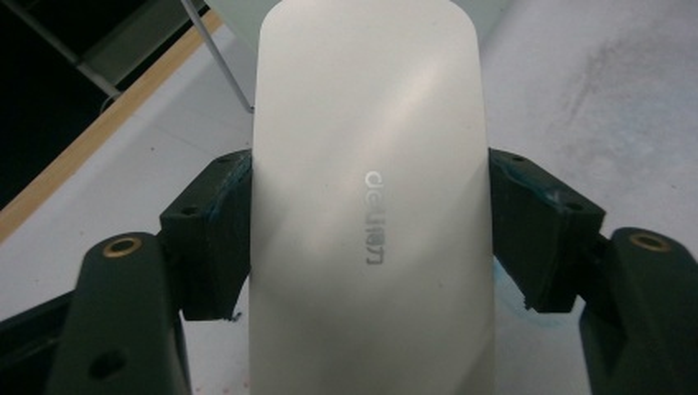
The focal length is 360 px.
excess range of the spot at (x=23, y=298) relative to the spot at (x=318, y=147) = 176 millimetres
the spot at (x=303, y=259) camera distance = 95 millimetres
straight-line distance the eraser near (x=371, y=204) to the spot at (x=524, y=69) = 190 millimetres
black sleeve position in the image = not in frame
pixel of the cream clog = no cream clog in this image
